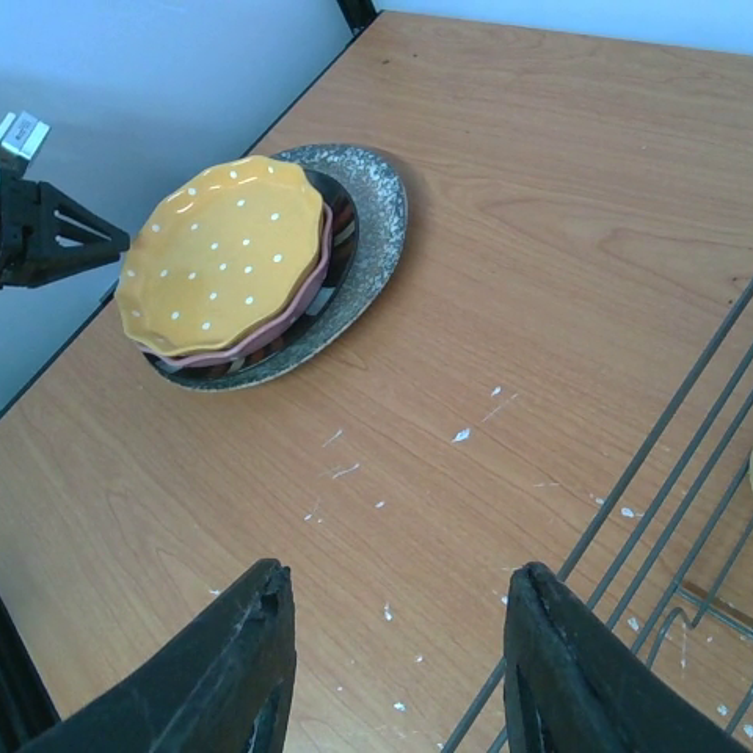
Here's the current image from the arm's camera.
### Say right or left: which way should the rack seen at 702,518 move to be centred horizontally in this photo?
Left.

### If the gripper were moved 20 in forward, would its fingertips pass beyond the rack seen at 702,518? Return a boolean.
True

